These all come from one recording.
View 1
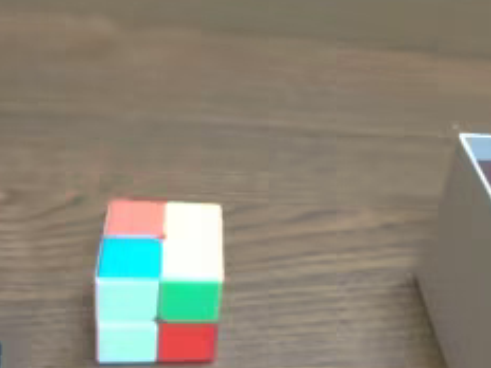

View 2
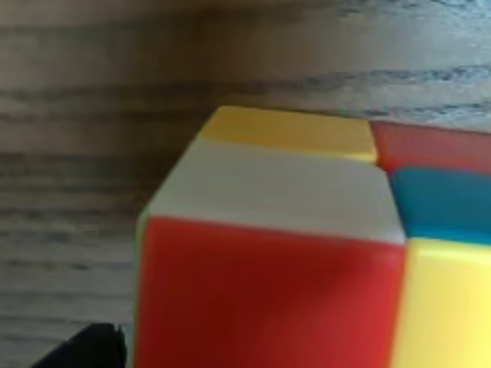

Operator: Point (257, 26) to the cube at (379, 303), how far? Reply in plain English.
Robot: Approximately 6.0 centimeters.
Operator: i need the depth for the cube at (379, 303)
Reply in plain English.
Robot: Roughly 6.7 centimeters.
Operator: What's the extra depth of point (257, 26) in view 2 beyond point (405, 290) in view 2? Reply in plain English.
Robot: 4.5 centimeters, approximately.
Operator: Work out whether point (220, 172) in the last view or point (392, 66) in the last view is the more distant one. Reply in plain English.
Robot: I'd go with point (392, 66) in the last view.
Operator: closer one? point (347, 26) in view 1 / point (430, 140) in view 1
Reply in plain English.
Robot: The nearer one is point (430, 140) in view 1.
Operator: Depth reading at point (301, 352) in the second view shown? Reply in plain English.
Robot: 7.0 centimeters.
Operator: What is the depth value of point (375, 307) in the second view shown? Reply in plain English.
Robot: About 6.7 centimeters from the camera.
